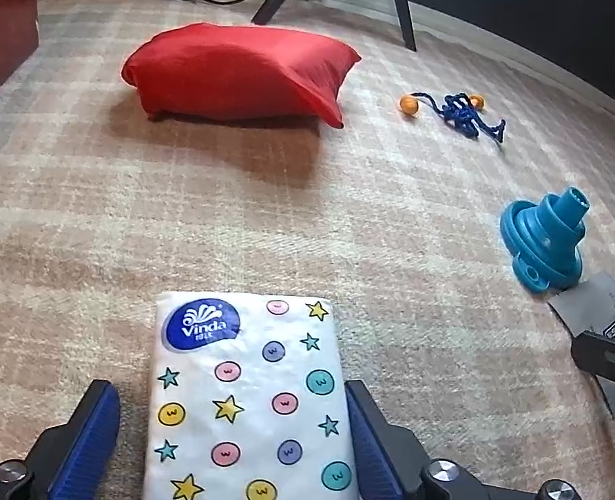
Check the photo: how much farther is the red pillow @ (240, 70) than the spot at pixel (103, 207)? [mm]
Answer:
about 28 mm
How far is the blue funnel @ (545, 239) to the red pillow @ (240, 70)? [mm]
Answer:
about 180 mm
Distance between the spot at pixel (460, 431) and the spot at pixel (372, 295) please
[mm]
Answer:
about 64 mm
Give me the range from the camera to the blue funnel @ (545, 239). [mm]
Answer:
about 207 mm
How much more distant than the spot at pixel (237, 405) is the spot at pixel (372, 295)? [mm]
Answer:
about 71 mm
